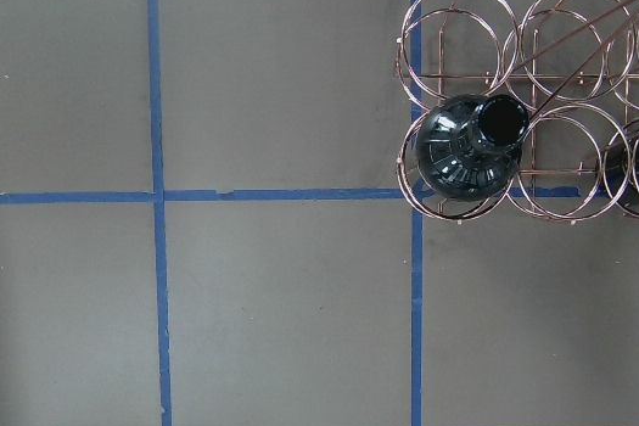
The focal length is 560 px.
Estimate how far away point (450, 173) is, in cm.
36.7
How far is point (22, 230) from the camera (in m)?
0.534
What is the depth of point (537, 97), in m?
0.528
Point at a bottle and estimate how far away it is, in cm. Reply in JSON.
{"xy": [470, 135], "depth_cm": 30.2}
